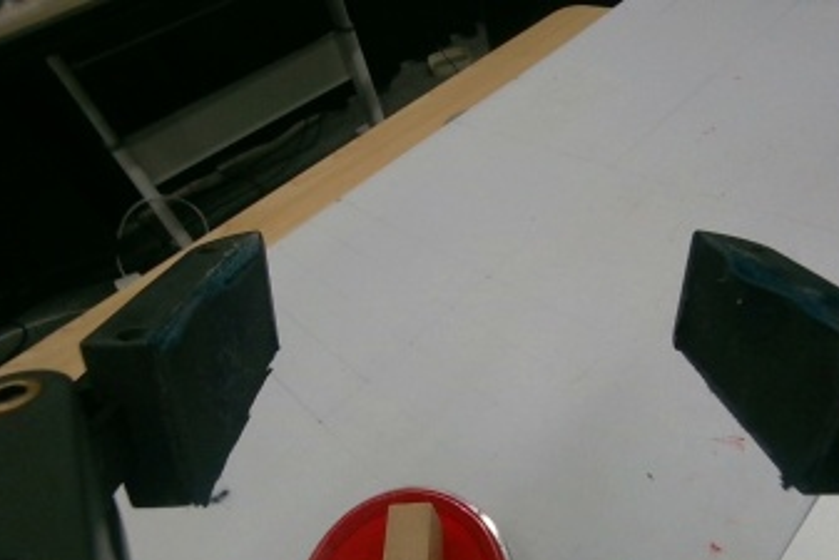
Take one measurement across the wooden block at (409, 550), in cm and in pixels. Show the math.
True size ≈ 1.9 cm
Opposite edges: (384, 550), (441, 550)
Apparent size = 441 - 384 = 57 px
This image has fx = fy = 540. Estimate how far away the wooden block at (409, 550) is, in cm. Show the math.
Depth = focal length * true size / apparent size = 540 * 1.9 / 57 = 18.0 cm
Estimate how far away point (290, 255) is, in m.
0.361
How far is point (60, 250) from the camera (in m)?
1.388
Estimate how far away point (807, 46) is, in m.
0.404
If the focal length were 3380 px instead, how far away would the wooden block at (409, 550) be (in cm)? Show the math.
Depth = focal length * true size / apparent size = 3380 * 1.9 / 57 = 112.7 cm
